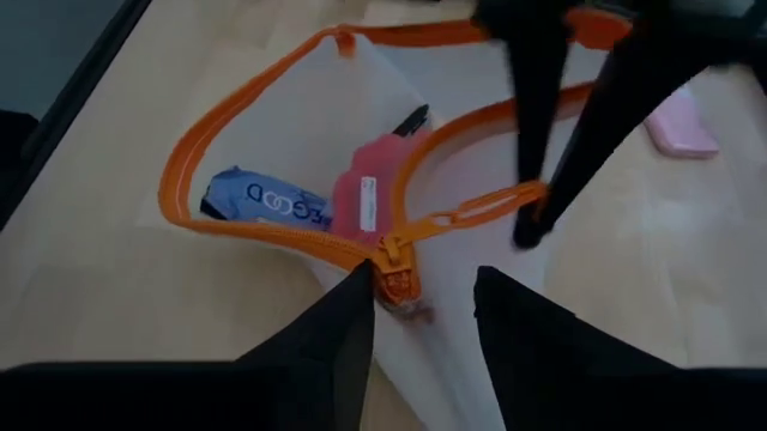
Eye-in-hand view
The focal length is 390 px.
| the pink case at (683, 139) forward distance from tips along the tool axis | 31.8 centimeters |
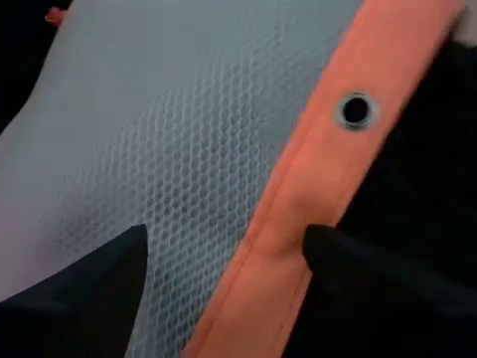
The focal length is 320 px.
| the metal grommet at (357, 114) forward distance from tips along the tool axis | 1.0 centimeters |
